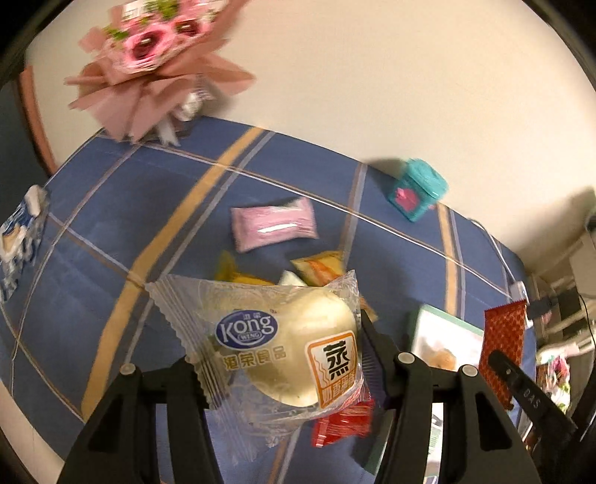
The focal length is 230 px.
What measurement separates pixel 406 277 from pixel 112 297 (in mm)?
411

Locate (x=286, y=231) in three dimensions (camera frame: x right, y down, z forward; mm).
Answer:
(-13, -30, 284)

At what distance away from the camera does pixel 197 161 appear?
0.348 meters

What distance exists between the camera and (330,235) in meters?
0.324

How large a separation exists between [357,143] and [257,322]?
0.437 metres

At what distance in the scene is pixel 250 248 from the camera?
0.279 meters

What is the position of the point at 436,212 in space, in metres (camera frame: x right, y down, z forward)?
(0.299, -0.094, 0.422)

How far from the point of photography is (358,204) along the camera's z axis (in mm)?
369

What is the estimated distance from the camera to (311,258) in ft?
0.871

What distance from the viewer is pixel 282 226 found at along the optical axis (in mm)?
280

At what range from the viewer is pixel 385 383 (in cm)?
6.7

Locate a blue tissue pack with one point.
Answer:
[19,238]

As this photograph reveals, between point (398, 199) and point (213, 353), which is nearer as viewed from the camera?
point (213, 353)

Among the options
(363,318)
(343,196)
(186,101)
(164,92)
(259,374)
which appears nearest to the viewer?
(259,374)

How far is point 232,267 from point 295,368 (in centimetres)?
20.6

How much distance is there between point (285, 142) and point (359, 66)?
0.213 meters

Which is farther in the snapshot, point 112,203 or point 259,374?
point 112,203

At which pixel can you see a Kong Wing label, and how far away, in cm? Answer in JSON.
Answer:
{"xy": [247, 329], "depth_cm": 7.8}

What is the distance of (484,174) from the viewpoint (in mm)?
350
